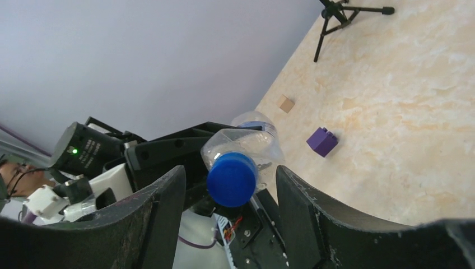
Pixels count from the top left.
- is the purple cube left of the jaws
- No.
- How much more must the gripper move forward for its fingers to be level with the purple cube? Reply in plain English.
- 190 mm along the approach axis.
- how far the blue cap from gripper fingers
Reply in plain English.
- About 8 mm from the blue cap.
